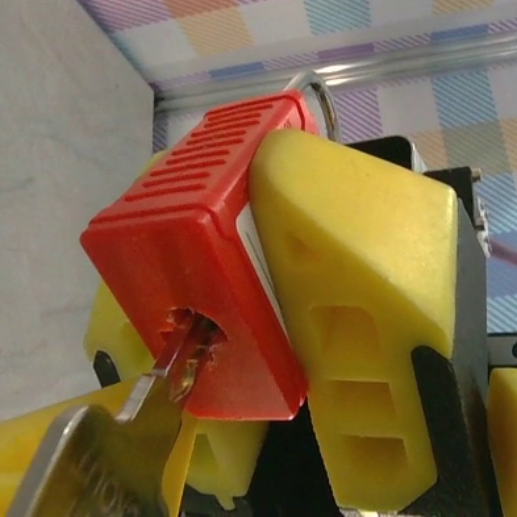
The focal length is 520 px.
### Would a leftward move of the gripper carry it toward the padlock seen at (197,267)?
yes

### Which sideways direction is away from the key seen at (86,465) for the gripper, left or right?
right

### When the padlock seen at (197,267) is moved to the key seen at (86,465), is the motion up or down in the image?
down

